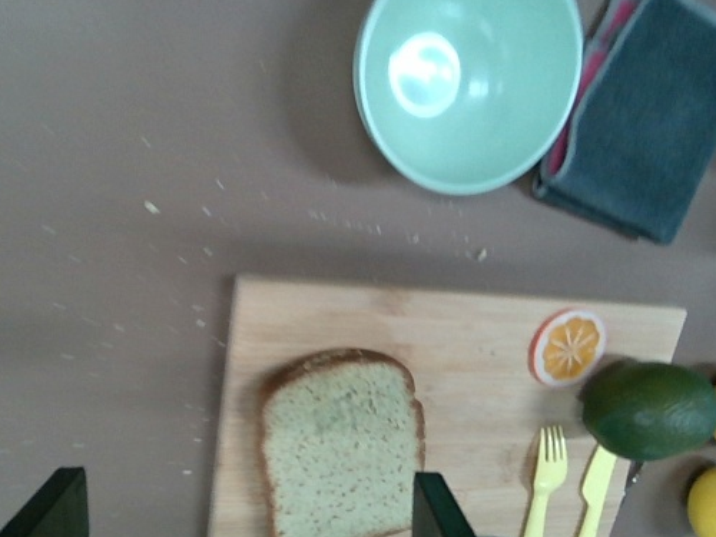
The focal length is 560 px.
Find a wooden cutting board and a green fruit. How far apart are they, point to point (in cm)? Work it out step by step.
Wooden cutting board: at (460, 340), depth: about 36.5 cm
Green fruit: at (649, 407), depth: about 34.9 cm
Difference in the image plane: about 12.3 cm
Depth difference = 36.5 - 34.9 = 1.6 cm
Straight-line distance = sqrt(difference in the image plane^2 + depth difference^2) = sqrt(12.3^2 + 1.6^2) = 12.4 cm
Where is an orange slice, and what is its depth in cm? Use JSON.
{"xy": [570, 347], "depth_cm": 37.9}
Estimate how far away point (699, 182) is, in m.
0.36
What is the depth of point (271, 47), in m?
0.30
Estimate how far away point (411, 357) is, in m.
0.36
